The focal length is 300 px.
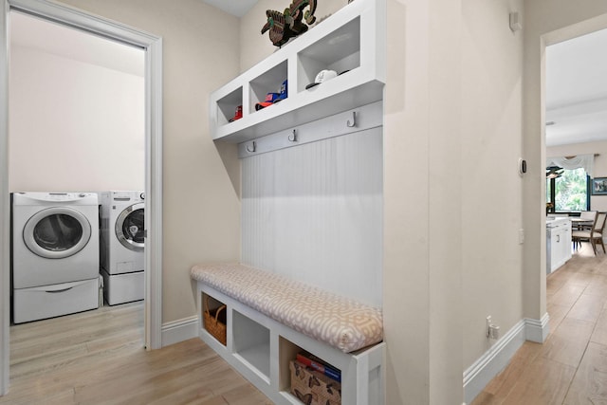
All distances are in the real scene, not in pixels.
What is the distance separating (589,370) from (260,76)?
2.72 m

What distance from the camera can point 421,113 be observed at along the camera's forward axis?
1.20 meters

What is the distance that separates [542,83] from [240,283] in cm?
260

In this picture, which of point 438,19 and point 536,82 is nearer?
point 438,19

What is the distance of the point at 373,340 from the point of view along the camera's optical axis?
127 cm

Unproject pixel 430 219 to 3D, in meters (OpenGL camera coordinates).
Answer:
(0.49, -0.07, -1.19)

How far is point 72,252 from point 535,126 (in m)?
4.16

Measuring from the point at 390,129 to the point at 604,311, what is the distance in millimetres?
3181

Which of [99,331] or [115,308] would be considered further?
[115,308]

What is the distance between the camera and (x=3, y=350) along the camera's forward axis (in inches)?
66.2

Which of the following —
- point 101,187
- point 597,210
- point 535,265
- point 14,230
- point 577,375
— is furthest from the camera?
point 597,210

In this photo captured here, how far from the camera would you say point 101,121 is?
369cm

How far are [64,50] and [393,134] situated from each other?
3.84 metres

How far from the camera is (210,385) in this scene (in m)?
1.75

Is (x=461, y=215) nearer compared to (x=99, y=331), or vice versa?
(x=461, y=215)

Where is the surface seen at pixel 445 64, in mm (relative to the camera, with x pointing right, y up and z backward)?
(593, 575, -1271)

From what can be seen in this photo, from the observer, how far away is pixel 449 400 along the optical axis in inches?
51.0

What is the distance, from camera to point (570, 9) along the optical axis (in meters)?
2.06

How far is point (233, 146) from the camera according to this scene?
2631mm

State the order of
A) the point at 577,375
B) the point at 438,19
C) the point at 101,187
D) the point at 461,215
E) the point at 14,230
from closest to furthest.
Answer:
1. the point at 438,19
2. the point at 461,215
3. the point at 577,375
4. the point at 14,230
5. the point at 101,187

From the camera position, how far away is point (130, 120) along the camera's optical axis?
390 cm

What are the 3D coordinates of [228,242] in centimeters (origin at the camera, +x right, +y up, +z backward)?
(-64, -34, -258)

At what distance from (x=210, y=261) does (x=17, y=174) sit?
8.18ft
